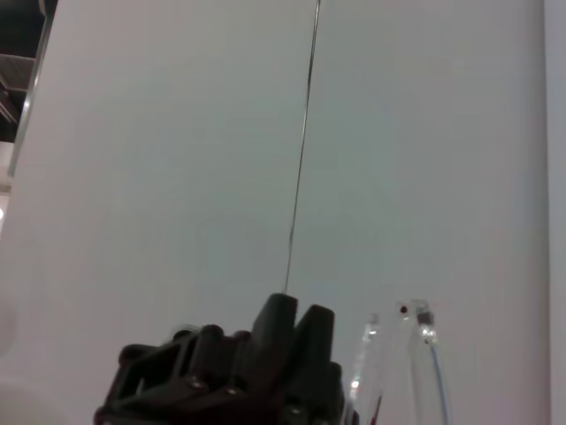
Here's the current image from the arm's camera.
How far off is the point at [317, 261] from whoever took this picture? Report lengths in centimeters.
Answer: 79.4
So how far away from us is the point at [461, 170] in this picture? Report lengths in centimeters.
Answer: 85.7
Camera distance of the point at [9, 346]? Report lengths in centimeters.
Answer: 71.7
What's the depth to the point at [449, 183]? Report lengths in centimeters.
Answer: 84.9
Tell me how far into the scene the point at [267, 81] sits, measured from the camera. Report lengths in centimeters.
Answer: 86.3
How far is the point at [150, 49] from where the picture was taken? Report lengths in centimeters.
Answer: 85.4
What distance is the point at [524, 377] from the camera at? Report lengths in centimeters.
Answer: 77.9
